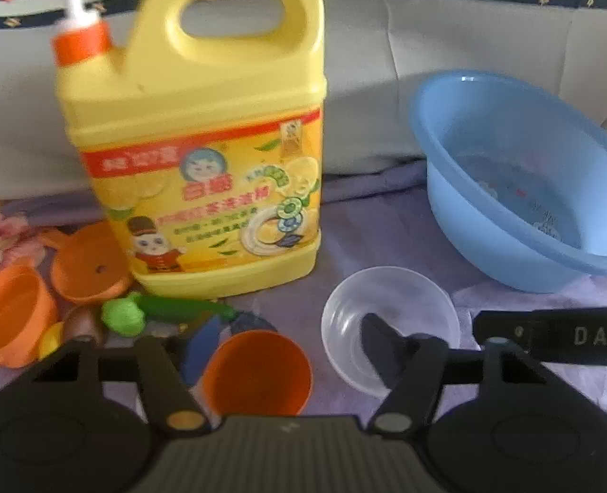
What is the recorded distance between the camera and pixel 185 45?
0.146 m

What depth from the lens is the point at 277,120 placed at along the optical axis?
0.175 m

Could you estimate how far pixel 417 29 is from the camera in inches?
11.64

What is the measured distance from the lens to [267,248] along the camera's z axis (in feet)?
0.795

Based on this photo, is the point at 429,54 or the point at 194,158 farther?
the point at 429,54

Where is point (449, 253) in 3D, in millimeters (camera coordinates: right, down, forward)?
(133, 7, 302)

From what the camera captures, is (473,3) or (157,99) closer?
(157,99)

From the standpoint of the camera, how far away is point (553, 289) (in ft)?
0.845

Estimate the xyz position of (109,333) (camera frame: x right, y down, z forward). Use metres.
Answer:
(-0.154, 0.071, 0.246)

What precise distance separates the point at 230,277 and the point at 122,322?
90mm

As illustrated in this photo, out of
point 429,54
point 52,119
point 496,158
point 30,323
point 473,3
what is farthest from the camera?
point 496,158

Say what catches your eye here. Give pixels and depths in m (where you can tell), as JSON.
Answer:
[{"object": "clear bowl", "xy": [389, 317]}, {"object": "orange cup", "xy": [7, 314], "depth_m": 0.237}, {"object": "green toy", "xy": [133, 314], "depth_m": 0.237}, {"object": "small orange bowl", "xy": [256, 370], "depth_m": 0.218}, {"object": "yellow soap jug", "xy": [200, 142], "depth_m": 0.170}]

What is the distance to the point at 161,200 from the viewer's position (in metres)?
0.191

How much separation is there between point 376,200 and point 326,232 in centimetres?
6.7

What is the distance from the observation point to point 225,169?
0.186 m

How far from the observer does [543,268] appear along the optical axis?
22.2 centimetres

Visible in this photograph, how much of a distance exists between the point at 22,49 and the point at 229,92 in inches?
9.59

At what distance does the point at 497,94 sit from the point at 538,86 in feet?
0.214
